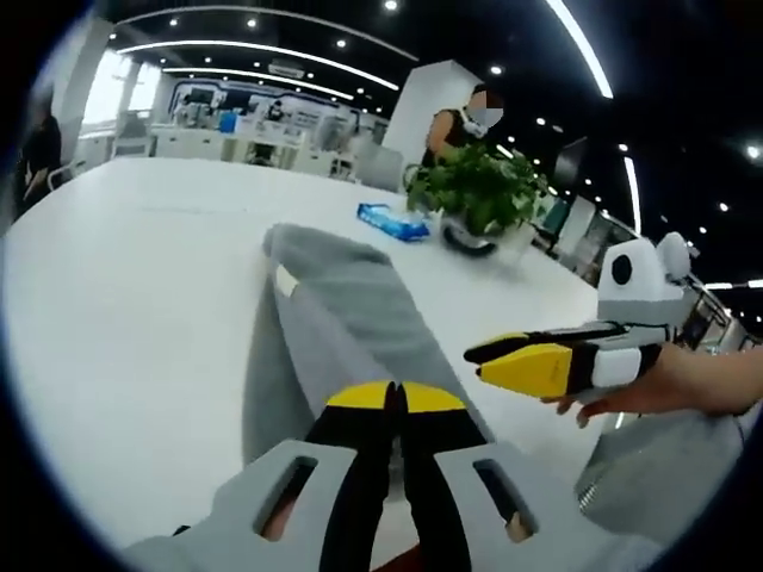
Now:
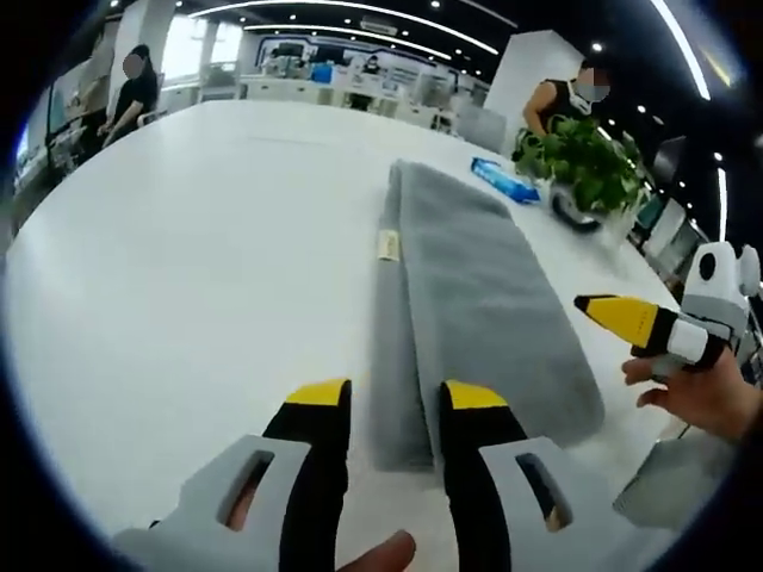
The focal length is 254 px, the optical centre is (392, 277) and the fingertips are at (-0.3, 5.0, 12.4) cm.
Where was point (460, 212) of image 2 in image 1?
[333, 265]
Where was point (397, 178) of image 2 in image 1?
[269, 242]
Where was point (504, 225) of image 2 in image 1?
[380, 272]
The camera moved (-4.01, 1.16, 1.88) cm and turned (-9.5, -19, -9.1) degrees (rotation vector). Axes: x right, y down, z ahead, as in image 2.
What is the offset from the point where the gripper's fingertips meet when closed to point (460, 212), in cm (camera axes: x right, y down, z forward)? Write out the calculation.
In image 1: (333, 265)
Lens distortion: too large to triangulate
Depth by eye ≈ 26.8 cm
Right of the camera ≈ 7.6 cm
Down from the camera ≈ -7.2 cm
Offset = (right, down, depth) − fingertips = (7.6, -7.2, 26.8) − (-0.3, 5.0, 12.4) = (7.9, -12.2, 14.4) cm
Between the fingers? no
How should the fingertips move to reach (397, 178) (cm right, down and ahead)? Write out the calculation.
In image 1: (269, 242)
Lens distortion: too large to triangulate
Depth by eye ≈ 26.9 cm
Right of the camera ≈ 0.6 cm
Down from the camera ≈ -11.1 cm
Offset = (right, down, depth) − fingertips = (0.6, -11.1, 26.9) − (-0.3, 5.0, 12.4) = (0.9, -16.1, 14.5) cm
Between the fingers? no
